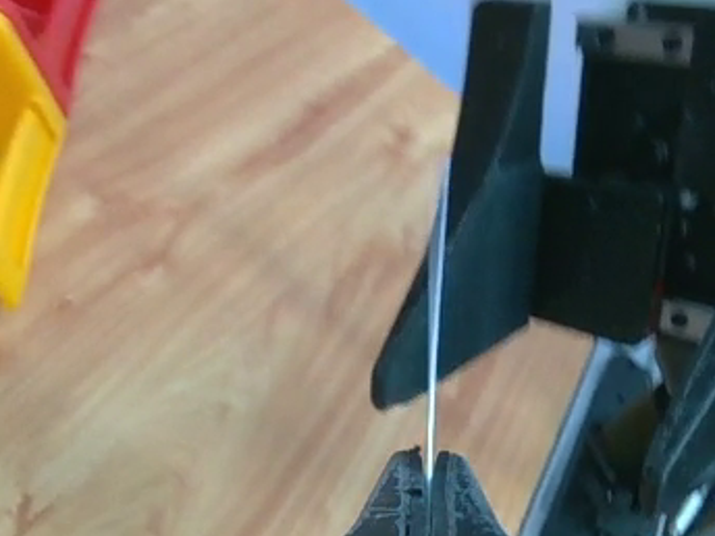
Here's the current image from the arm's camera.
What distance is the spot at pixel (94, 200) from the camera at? approx. 49.3 centimetres
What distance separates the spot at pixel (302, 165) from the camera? approx. 59.9 centimetres
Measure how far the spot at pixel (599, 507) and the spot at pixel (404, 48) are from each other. approx. 43.9 centimetres
